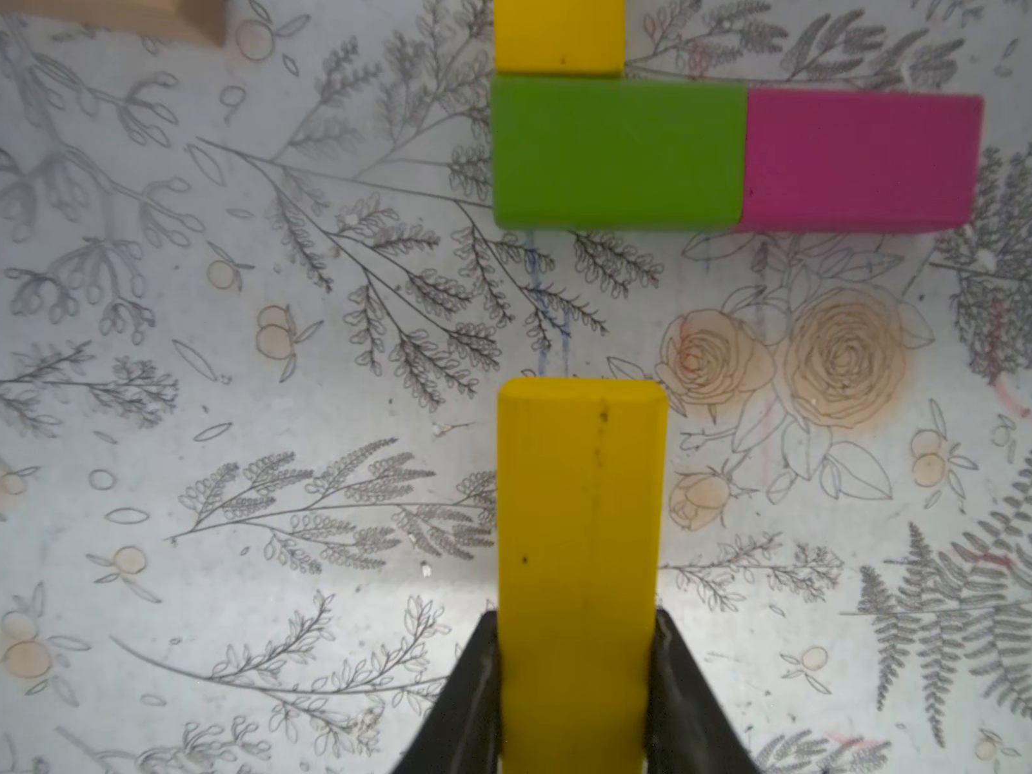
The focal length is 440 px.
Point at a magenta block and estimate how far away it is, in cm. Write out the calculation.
Location: (853, 159)
Edges: (745, 159), (977, 167)
Span in the image = √((977 - 745)² + (167 - 159)²) = 232 px
Physical span ≈ 5.9 cm
Distance = focal length × physical span / span in the image = 440 × 5.9 / 232 = 11.2 cm
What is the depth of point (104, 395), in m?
0.116
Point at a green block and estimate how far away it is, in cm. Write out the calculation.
Location: (612, 154)
Edges: (492, 151), (744, 159)
Span in the image = √((744 - 492)² + (159 - 151)²) = 252 px
Physical span ≈ 6.0 cm
Distance = focal length × physical span / span in the image = 440 × 6.0 / 252 = 10.5 cm
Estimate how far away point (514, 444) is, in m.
0.074
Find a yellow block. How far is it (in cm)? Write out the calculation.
Location: (569, 665)
Edges: (499, 575), (655, 577)
Span in the image = √((655 - 499)² + (577 - 575)²) = 156 px
Physical span ≈ 2.8 cm
Distance = focal length × physical span / span in the image = 440 × 2.8 / 156 = 7.9 cm
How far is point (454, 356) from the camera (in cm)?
12.0
